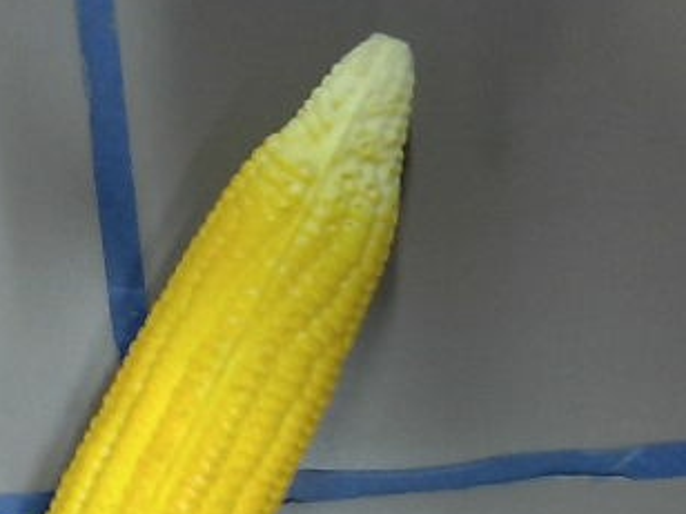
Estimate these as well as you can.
The distance between the camera and point x=569, y=70 comes out to 28.1cm.
Point x=299, y=188 is at a depth of 23.9cm.
The distance between the camera and point x=573, y=274 comes out to 29.5cm.
The real-world distance between point x=379, y=145 and point x=569, y=70 is approximately 6.6cm.
Point x=339, y=132 lies at roughly 24.3cm from the camera.
The depth of point x=370, y=245 is 24.5cm.
The camera sees point x=379, y=145 at a depth of 24.6cm.
